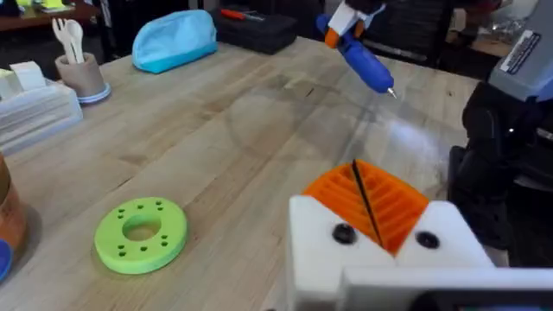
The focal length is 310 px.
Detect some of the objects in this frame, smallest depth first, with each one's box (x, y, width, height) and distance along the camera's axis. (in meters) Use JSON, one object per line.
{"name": "green round disc", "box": [94, 197, 94, 77], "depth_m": 0.336}
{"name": "clear plastic box", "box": [0, 80, 83, 75], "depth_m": 0.442}
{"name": "brown cup", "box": [55, 53, 50, 45], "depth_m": 0.515}
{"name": "white coaster", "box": [78, 83, 33, 21], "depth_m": 0.538}
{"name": "light blue pouch", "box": [132, 10, 85, 63], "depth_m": 0.666}
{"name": "black case", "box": [211, 9, 85, 45], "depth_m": 0.771}
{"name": "red screwdriver", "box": [220, 9, 44, 13], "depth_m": 0.815}

